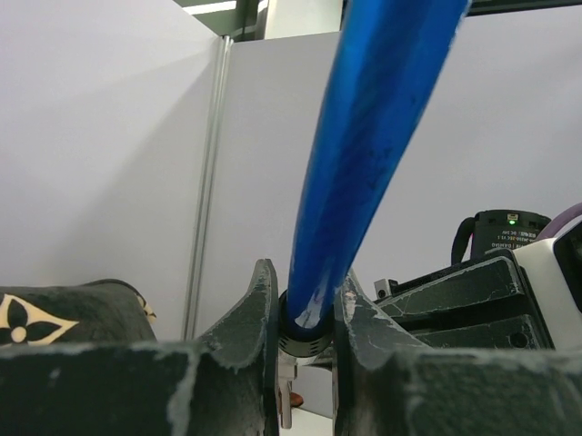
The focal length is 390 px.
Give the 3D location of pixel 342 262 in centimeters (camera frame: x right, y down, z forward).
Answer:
(1.2, 1.0, 9.1)

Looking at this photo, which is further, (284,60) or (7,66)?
(284,60)

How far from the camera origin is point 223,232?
111.4 cm

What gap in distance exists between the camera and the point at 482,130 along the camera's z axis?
81.7cm

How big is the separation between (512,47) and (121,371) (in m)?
0.981

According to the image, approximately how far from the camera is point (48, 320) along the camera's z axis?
1.961 feet

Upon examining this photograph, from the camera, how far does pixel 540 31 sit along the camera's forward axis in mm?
779

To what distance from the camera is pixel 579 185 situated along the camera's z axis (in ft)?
2.395

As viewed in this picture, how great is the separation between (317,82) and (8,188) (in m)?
0.710

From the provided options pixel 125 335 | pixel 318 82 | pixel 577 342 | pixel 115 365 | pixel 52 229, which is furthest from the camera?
pixel 318 82

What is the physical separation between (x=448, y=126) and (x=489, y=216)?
0.622 m

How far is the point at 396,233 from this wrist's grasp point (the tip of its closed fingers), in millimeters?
774

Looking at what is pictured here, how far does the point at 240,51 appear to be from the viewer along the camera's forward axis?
44.67 inches

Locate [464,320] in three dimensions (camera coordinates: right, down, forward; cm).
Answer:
(9.0, 5.3, 19.7)

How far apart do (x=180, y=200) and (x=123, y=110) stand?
27.2 cm

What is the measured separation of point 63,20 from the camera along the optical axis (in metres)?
0.765

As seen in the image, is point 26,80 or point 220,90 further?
point 220,90

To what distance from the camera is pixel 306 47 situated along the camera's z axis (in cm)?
104.2

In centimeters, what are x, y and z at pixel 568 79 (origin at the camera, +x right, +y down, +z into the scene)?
(55.9, -27.9, 75.0)

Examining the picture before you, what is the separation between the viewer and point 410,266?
86.8 centimetres

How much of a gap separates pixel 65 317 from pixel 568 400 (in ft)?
2.326

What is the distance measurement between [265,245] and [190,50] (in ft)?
1.820

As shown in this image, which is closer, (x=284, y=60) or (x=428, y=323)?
(x=428, y=323)

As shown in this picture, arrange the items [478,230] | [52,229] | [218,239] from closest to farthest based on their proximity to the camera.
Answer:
[478,230]
[52,229]
[218,239]

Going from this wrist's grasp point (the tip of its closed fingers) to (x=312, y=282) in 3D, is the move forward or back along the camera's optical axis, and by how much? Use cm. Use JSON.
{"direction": "back", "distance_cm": 5.3}

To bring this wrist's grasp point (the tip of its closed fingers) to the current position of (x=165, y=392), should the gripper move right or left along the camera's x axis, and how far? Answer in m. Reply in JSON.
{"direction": "left", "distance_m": 0.018}

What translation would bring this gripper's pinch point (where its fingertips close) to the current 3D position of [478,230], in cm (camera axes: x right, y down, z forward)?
(14.1, -0.9, 15.1)
